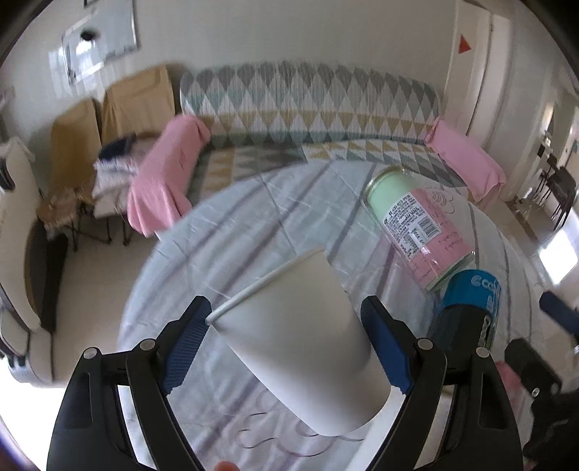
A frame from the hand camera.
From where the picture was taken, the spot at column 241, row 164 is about 95.1 centimetres away.
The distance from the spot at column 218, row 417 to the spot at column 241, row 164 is 96.0 centimetres.
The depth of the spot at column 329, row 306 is 8.8 centimetres.
